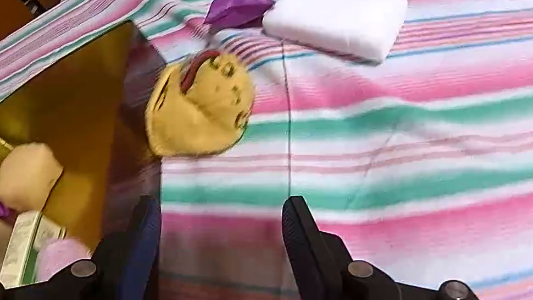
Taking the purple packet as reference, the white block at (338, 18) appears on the right side in the photo.
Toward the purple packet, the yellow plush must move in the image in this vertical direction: up.
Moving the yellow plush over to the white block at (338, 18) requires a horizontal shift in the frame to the right.
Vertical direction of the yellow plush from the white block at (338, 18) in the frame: down
